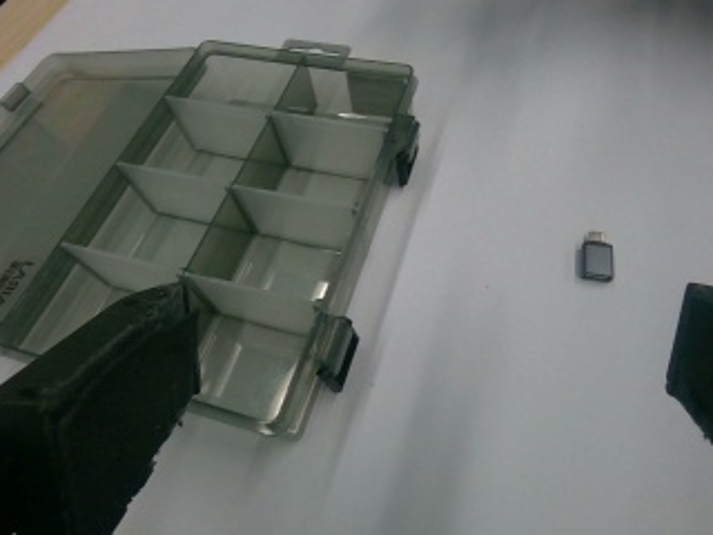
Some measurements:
Q: Would you say the organizer box @ [241, 224] lies more than 14 inches from where the camera is?
A: No
Q: Locate the adapter with one point.
A: [596, 259]
Q: Estimate the distance between the camera and point [321, 290]. Spell it out.
A: Ten inches
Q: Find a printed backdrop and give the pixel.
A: Not found
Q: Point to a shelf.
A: Not found
